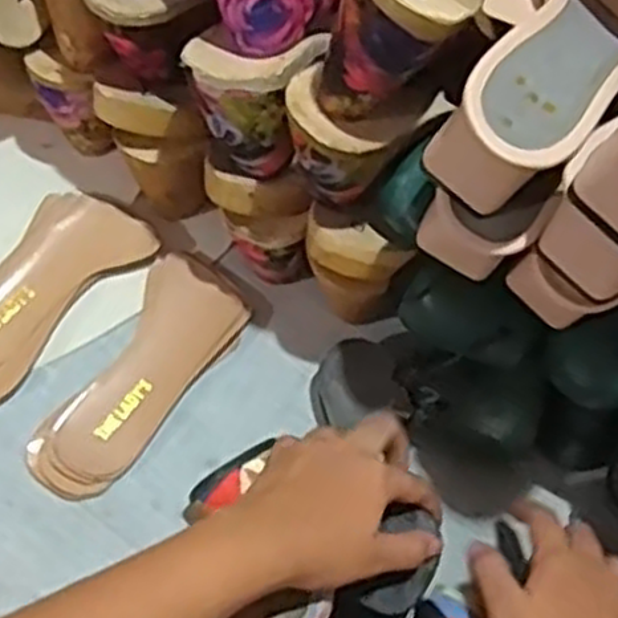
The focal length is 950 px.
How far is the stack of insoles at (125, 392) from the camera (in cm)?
61.0
